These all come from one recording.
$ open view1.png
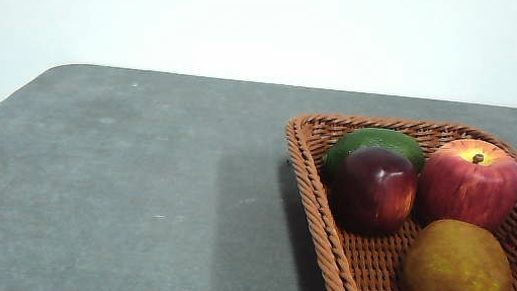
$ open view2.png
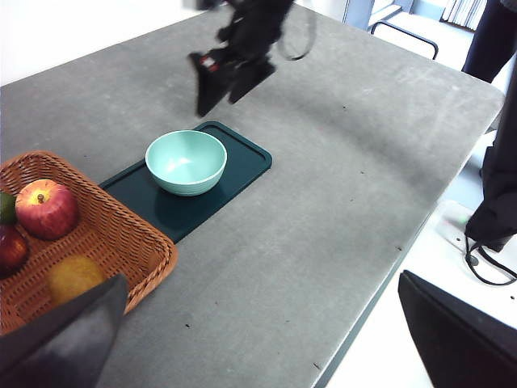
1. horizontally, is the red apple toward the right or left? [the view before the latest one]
right
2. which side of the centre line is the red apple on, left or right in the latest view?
left
